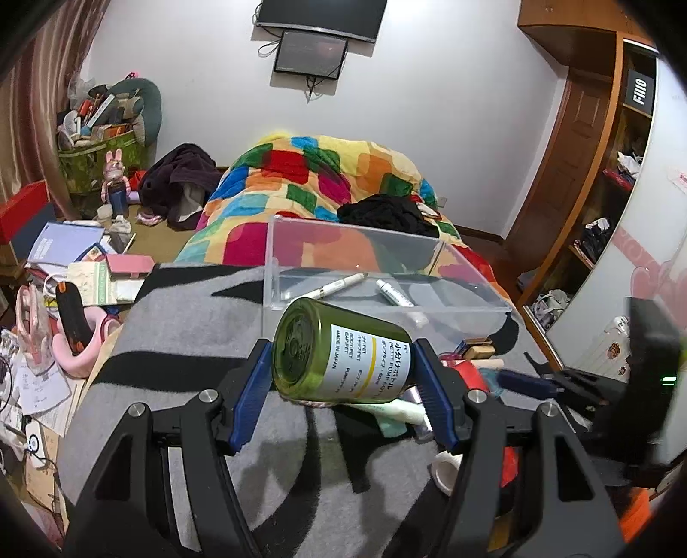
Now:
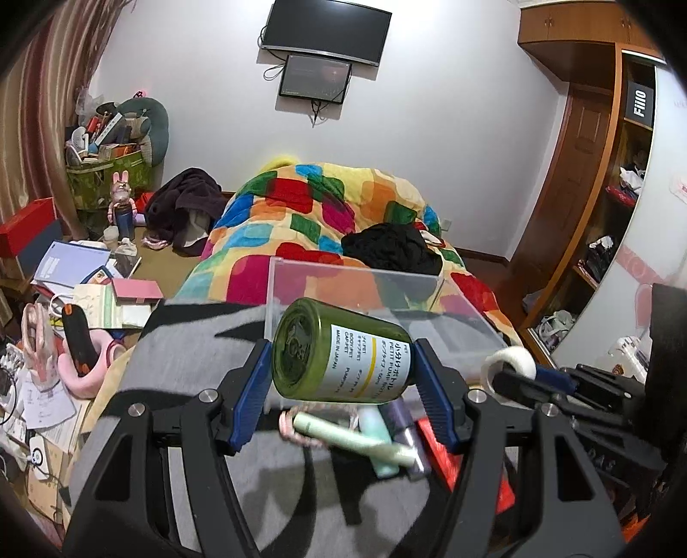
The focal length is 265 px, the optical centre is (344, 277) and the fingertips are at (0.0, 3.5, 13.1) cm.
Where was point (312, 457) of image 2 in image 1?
[315, 419]
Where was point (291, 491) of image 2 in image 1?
[292, 464]
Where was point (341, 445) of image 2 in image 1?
[346, 404]
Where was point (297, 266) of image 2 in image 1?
[296, 225]
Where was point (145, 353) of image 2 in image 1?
[138, 318]
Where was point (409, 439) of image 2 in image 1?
[416, 396]
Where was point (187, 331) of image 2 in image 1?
[182, 293]
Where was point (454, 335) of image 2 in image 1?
[454, 297]
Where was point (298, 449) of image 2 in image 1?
[300, 408]
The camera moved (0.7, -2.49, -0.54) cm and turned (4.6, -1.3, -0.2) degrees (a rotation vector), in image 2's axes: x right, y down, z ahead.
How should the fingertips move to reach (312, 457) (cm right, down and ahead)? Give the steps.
In image 1: (315, 419)
Lens distortion: too large to triangulate
Depth: about 18.1 cm
Right of the camera: about -2.6 cm
Down from the camera: about 14.9 cm
From the fingertips = (right, down, depth) - fingertips = (-2.6, 14.9, 18.1) - (0.0, 3.5, 13.1) = (-2.6, 11.4, 5.0) cm
Is that point where the fingertips would close? no
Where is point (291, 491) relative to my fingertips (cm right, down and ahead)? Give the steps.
In image 1: (292, 464)
Lens distortion: too large to triangulate
Depth: about 14.9 cm
Right of the camera: about -4.0 cm
Down from the camera: about 16.3 cm
From the fingertips = (right, down, depth) - fingertips = (-4.0, 16.3, 14.9) - (0.0, 3.5, 13.1) = (-4.0, 12.8, 1.8) cm
Is that point where the fingertips would close? no
